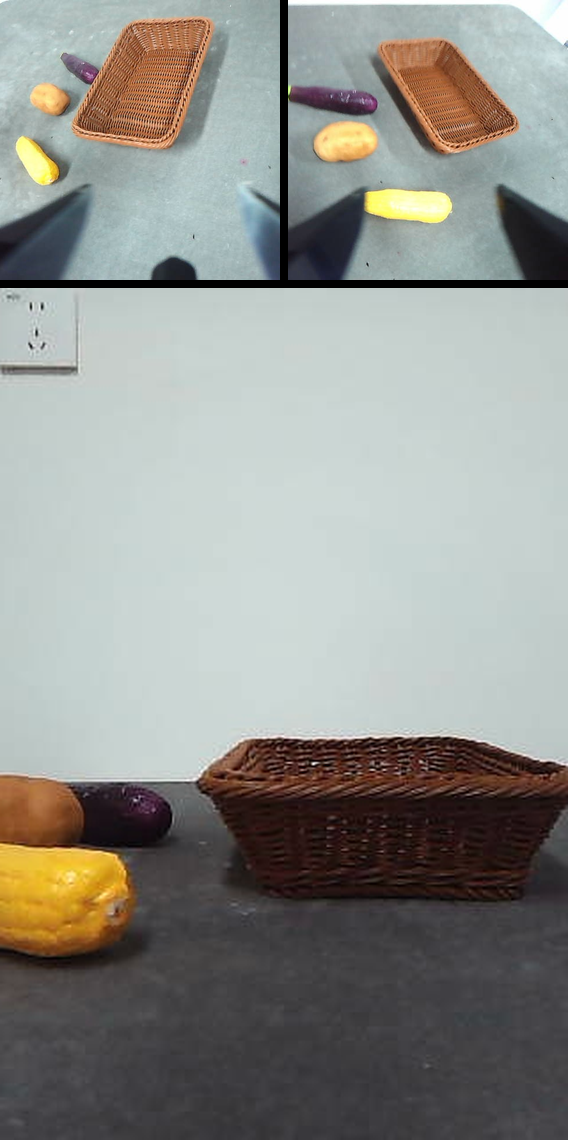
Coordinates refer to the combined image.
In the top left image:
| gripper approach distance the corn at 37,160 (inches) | 11.5 |
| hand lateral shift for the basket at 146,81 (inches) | 1.9 to the left |
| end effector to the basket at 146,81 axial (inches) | 16.3 |
